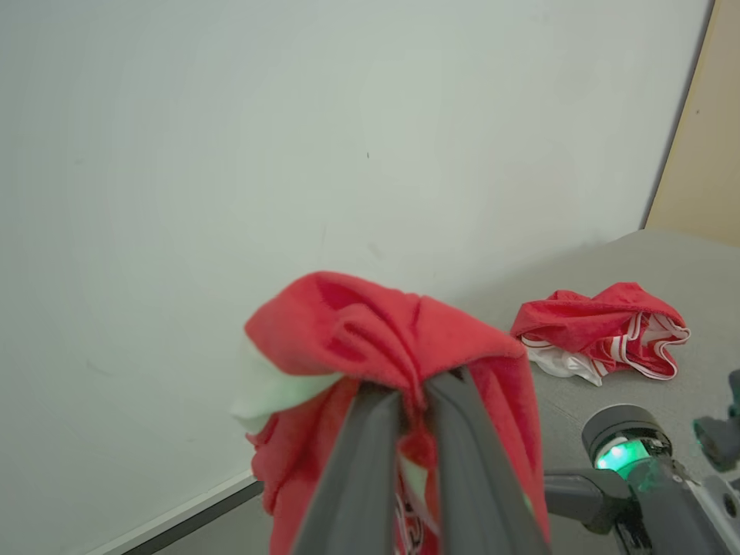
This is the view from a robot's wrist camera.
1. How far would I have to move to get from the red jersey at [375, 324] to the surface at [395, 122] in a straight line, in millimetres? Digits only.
602
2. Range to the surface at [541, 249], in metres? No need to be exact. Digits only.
1.06
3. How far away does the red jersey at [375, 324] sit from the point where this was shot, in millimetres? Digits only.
82
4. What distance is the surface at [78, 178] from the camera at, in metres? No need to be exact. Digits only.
0.41
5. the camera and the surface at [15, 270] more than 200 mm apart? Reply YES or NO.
YES
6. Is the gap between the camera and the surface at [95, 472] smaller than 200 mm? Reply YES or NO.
NO
